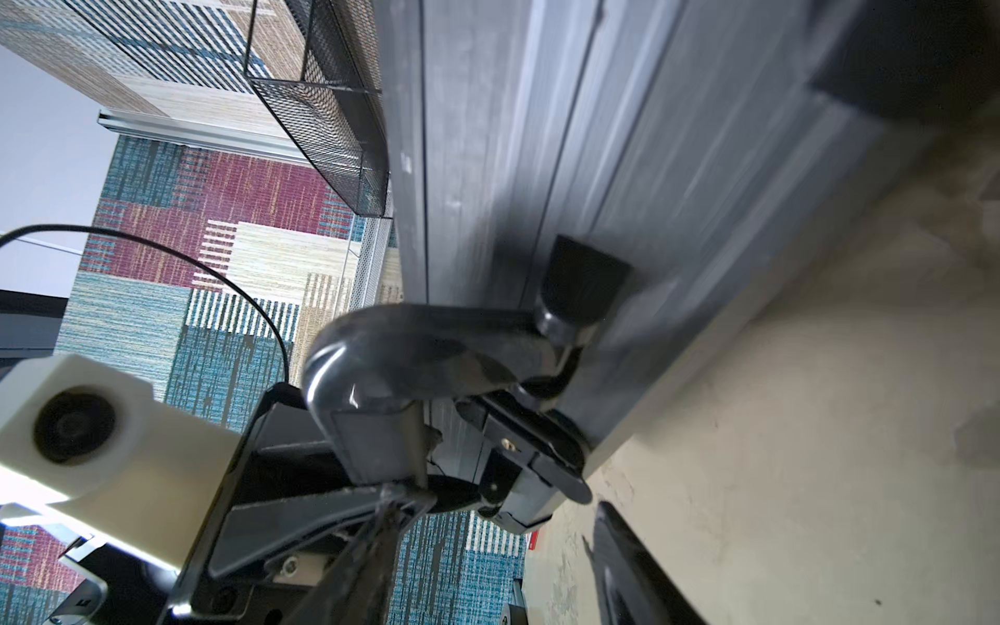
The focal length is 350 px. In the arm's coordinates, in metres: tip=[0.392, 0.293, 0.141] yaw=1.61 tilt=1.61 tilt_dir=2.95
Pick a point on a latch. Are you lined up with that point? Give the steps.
Latch: pixel (528, 452)
Going straight down, the gripper lands at: (938, 582)
Error right in the picture ≈ -0.001 m
Error up in the picture ≈ 0.028 m
Picture right, in the arm's axes = (cos(yaw), sin(yaw)) = (cos(1.61), sin(1.61)) = (-0.039, 0.999)
Picture up, in the arm's axes = (-sin(yaw), cos(yaw)) = (-0.999, -0.039)
Move = error right × picture right + error up × picture up = -0.001 × (-0.039, 0.999) + 0.028 × (-0.999, -0.039) = (-0.028, -0.002) m
New position = tip + move = (0.392, 0.293) + (-0.028, -0.002) = (0.364, 0.291) m
Distance to move = √((-0.028)² + (-0.002)²) = 0.028 m
Lined up (within 0.02 m)? 0.028 ≥ 0.02, so no
